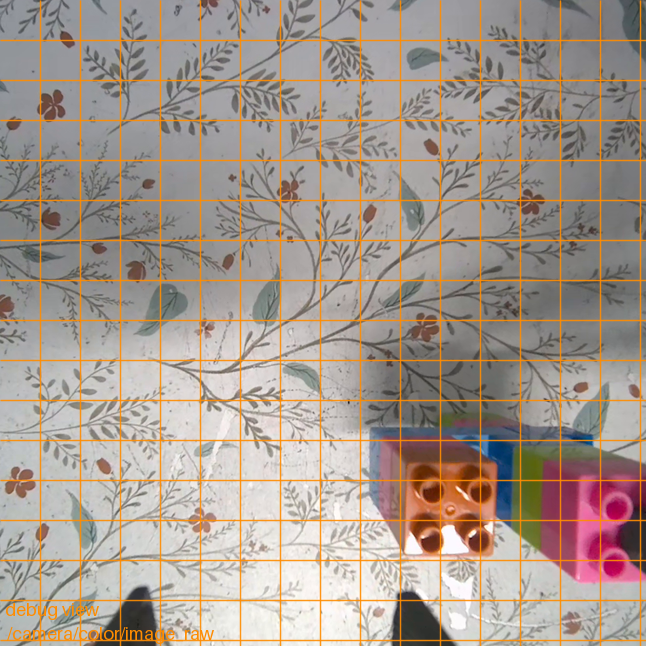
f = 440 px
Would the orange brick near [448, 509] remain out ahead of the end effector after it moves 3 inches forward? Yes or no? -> no
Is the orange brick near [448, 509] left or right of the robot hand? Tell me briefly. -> From what I can see, right.
